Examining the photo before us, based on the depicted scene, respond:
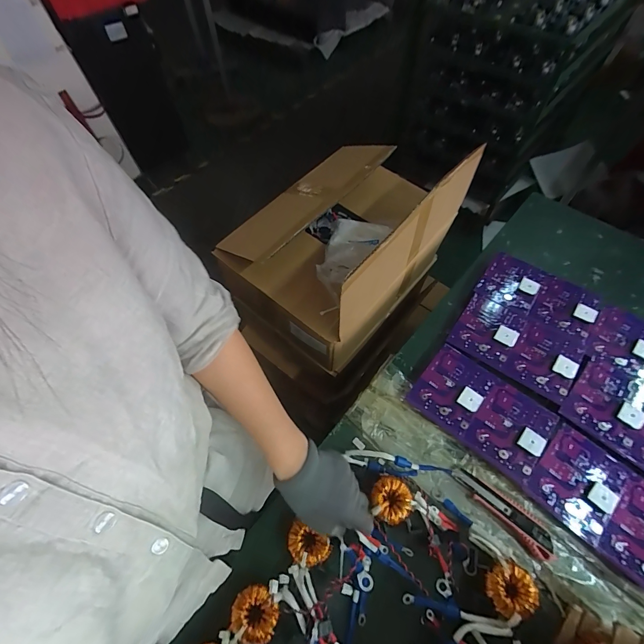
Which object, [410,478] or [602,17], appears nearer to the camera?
[410,478]

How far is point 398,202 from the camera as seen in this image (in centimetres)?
77.7

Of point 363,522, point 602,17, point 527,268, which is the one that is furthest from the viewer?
point 602,17

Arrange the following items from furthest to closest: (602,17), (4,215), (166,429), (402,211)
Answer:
1. (602,17)
2. (402,211)
3. (166,429)
4. (4,215)

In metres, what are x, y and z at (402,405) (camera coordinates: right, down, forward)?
(0.133, 0.138, 0.561)

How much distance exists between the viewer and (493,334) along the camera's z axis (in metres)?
0.59

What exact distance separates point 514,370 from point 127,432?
0.56 metres

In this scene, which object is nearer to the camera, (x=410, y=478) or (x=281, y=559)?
(x=281, y=559)

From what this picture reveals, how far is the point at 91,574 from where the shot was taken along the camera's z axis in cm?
22.4

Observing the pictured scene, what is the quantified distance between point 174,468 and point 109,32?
195.9 cm

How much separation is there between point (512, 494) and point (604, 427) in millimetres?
177

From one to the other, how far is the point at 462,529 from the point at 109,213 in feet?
1.80

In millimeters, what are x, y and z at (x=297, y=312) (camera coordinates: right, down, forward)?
(-46, -17, 622)

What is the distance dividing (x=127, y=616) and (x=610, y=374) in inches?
27.74

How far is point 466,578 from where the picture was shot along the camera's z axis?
45.1 centimetres

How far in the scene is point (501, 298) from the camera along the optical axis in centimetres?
63.1

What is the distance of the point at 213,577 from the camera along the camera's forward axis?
424mm

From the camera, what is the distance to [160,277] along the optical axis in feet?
0.93

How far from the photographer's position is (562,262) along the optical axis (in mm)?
700

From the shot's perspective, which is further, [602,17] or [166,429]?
[602,17]

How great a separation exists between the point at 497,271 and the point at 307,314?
0.38m

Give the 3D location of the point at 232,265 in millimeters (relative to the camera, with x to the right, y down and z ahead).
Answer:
(-174, -111, 659)

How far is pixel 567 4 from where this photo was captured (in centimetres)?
120.5
